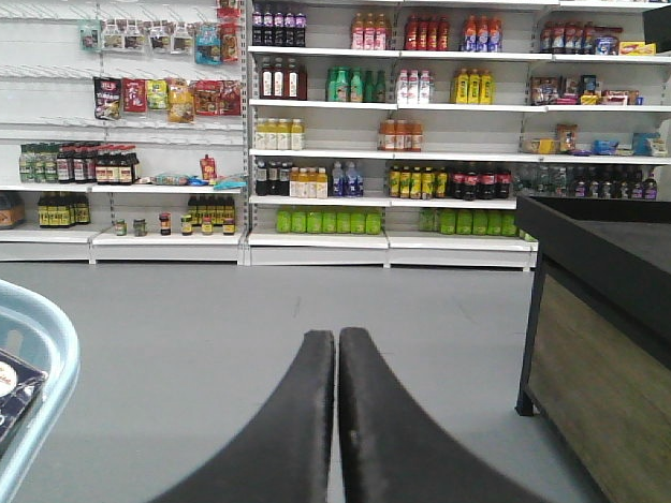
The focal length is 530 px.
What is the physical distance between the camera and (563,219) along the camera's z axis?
1356 millimetres

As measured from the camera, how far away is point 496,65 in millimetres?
3300

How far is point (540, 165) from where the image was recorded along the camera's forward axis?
11.213ft

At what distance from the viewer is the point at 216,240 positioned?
128.43 inches

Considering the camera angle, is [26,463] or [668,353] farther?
[668,353]

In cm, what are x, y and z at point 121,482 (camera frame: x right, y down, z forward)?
(-58.3, 63.0, 148.1)

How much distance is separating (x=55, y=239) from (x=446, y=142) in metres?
2.496

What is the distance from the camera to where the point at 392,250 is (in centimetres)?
327.0

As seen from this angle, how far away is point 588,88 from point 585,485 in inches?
98.76

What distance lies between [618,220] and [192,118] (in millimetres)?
2599

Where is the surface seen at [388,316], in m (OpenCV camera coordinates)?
(0.255, 0.319, 2.598)

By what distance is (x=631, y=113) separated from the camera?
11.101 feet

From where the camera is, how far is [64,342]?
32.7cm

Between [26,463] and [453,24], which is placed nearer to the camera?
[26,463]

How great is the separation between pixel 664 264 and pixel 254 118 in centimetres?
272.6

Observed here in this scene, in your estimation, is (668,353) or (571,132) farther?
(571,132)

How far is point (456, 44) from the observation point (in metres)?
3.234

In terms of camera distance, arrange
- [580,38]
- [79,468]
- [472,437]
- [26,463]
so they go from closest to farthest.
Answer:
1. [26,463]
2. [79,468]
3. [472,437]
4. [580,38]

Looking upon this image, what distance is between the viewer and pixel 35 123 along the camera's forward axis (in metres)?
3.366

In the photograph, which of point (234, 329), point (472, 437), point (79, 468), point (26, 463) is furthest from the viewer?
point (234, 329)

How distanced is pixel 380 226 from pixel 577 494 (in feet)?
7.039

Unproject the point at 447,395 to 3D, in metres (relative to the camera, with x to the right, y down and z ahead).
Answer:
(0.401, 0.518, 1.939)

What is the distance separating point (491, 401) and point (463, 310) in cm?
82.5
